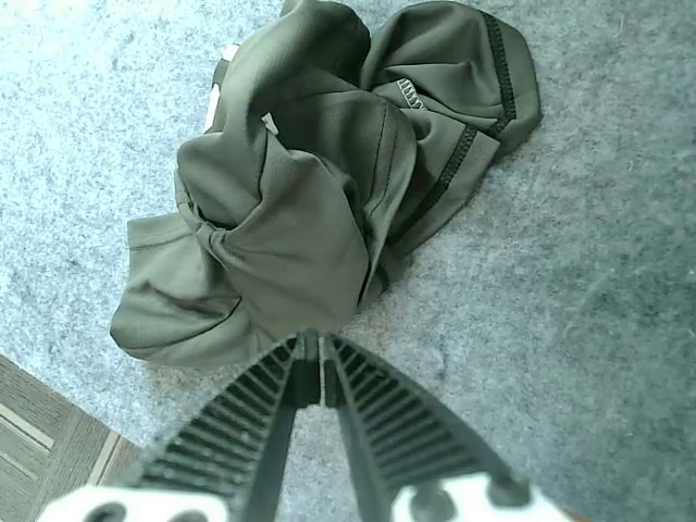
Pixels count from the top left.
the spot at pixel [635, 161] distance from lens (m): 0.241
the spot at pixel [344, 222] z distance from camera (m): 0.208
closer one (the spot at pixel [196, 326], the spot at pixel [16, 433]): spot at pixel [196, 326]
